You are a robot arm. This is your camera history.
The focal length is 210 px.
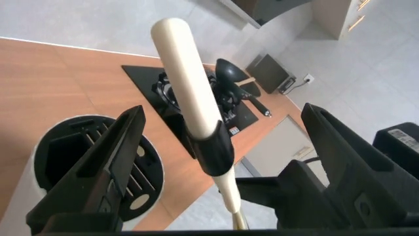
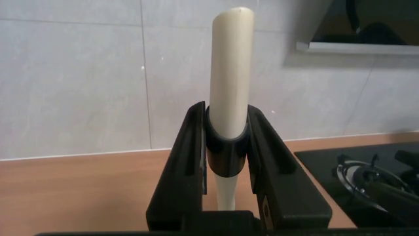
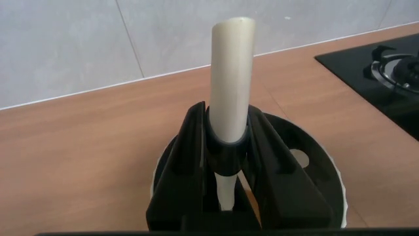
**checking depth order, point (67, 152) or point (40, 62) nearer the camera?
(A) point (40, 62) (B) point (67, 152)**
B

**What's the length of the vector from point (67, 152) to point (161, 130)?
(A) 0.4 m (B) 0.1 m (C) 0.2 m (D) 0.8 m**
C

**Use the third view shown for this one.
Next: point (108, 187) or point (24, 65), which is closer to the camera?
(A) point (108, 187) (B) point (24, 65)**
A

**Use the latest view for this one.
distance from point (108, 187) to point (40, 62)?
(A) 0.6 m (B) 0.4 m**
B

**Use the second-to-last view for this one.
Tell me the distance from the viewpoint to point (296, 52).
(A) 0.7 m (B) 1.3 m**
A

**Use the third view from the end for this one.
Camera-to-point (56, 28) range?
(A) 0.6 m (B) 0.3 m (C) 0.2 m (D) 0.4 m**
A

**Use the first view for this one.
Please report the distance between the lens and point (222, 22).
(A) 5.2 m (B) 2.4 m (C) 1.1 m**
C

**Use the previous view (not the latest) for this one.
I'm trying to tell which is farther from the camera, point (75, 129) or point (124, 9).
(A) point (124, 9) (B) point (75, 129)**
B

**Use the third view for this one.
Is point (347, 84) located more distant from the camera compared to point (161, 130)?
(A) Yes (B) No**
A

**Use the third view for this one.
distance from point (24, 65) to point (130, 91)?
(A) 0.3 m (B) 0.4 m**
A

